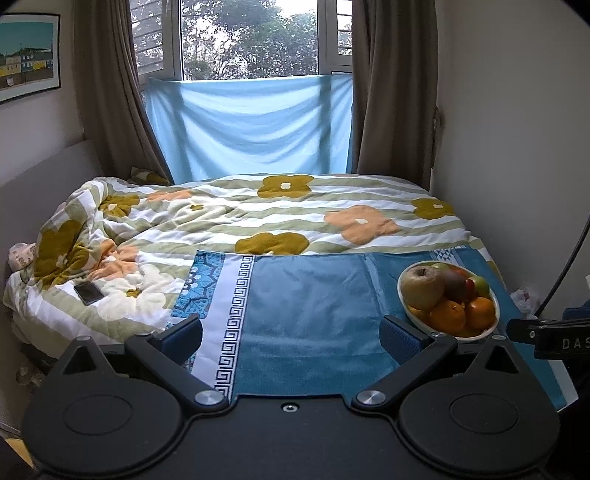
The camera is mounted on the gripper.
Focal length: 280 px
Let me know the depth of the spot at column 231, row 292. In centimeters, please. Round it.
48 cm

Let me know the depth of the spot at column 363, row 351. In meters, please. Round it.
0.37 m

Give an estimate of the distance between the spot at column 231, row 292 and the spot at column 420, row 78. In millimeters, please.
1555 mm

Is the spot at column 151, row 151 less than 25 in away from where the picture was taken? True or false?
False

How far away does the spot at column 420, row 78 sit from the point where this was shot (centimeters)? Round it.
121 cm

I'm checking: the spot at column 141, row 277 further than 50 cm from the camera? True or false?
True

